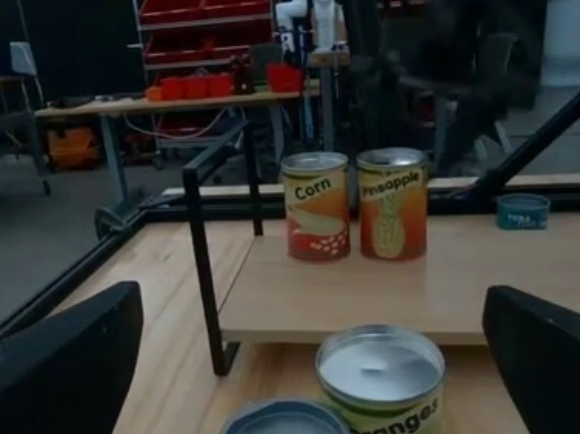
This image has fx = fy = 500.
Tell me how wide the orange label located at 316,197 is. (in metres) Tell me briefly. The orange label located at 316,197: about 0.06 m.
How far is the grey lid located at 380,363 from where the picture was taken? (in metres) Answer in a sentence. It's about 0.27 m away.
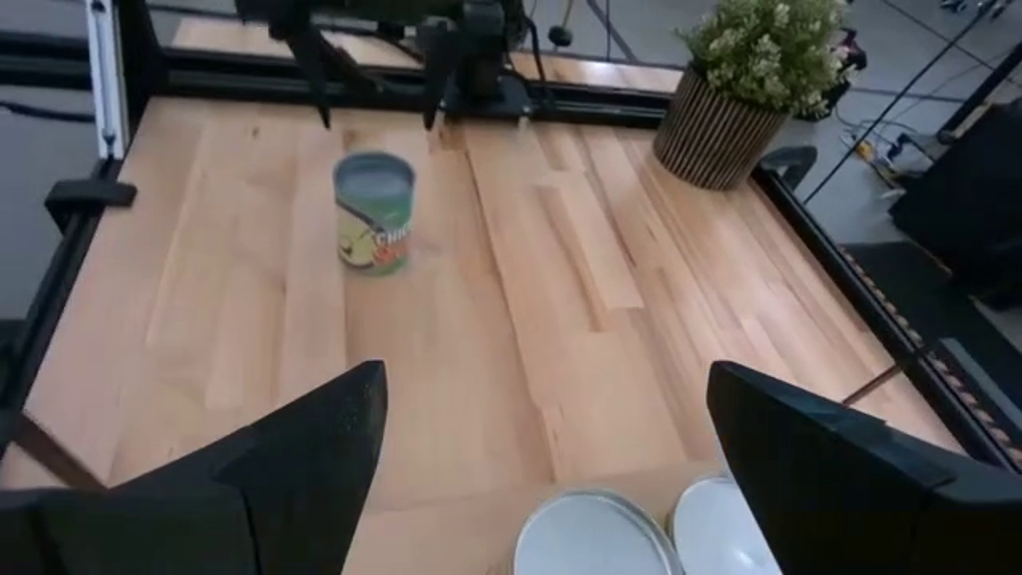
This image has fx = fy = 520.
Tell me how wide the green can located at 374,176 is. (in metres) Tell me briefly. The green can located at 374,176: about 0.06 m.
How far is the green can located at 374,176 from where the picture was taken? (in metres) Answer in a sentence. It's about 0.42 m away.
